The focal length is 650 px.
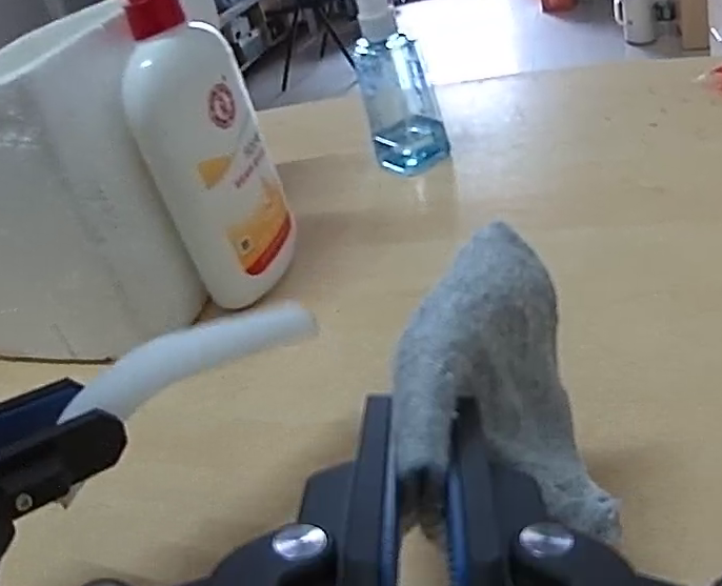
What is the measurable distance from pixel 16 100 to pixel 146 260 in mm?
102

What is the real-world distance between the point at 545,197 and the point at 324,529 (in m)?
0.294

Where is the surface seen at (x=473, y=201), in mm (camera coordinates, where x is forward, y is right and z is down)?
(362, 64, -52)

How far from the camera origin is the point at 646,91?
0.413 metres

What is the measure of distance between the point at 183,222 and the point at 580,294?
19.1cm

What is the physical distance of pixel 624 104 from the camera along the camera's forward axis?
0.406 meters

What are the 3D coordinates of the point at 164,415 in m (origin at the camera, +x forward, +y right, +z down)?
(0.294, -0.093, 0.058)

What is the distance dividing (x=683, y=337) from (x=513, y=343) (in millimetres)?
150

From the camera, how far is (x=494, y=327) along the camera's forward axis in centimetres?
12.3

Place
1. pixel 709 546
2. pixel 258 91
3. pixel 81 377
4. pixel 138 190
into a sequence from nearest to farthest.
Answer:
pixel 709 546 → pixel 138 190 → pixel 81 377 → pixel 258 91

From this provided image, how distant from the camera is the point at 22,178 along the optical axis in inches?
10.28

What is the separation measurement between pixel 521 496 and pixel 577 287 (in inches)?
8.13

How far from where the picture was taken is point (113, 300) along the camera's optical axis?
30.0 centimetres

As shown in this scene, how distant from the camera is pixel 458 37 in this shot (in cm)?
286.7

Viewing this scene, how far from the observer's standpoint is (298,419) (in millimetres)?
269

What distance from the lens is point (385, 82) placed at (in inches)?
14.76

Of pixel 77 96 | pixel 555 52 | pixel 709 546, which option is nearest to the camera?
pixel 709 546

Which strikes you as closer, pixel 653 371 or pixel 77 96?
pixel 653 371

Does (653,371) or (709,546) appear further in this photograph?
(653,371)

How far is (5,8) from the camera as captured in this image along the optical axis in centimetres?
257.1

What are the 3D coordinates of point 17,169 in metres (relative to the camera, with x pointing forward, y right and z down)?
(0.258, -0.156, -0.053)

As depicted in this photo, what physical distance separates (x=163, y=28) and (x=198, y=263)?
0.386ft

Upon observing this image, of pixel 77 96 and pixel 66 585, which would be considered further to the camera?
pixel 77 96
